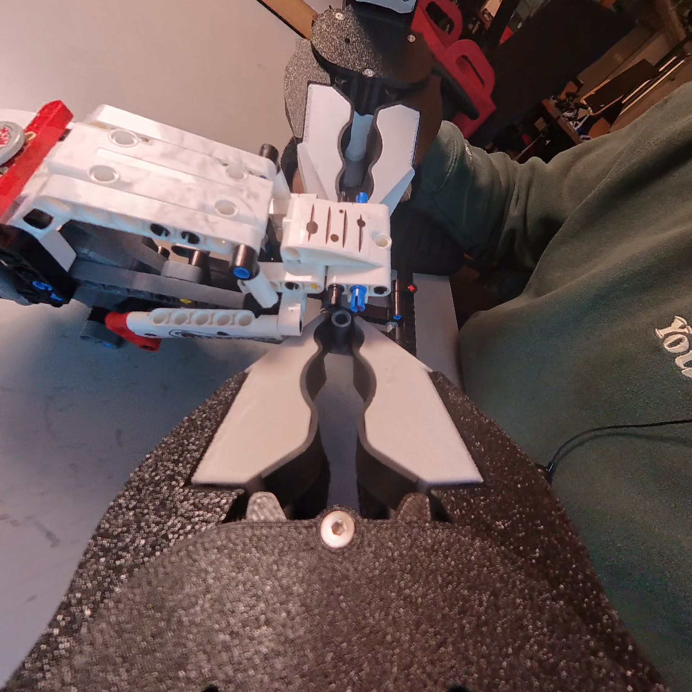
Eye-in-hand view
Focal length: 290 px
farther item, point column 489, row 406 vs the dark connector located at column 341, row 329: point column 489, row 406
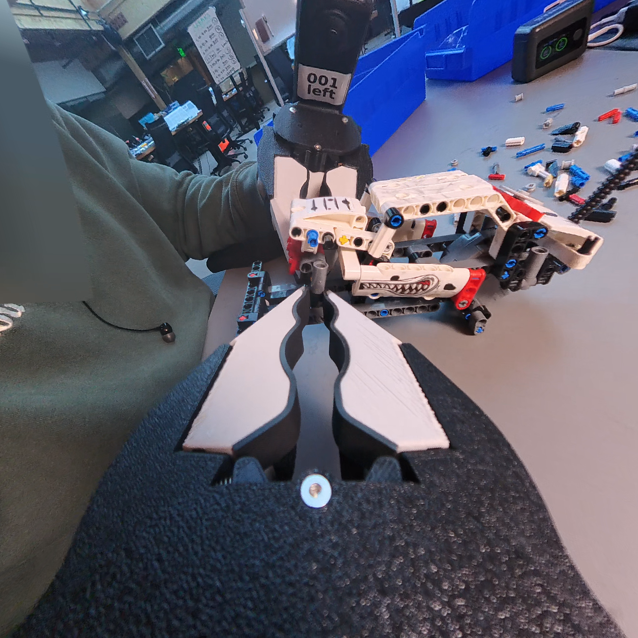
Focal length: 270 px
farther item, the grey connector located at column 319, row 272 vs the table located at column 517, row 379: the table
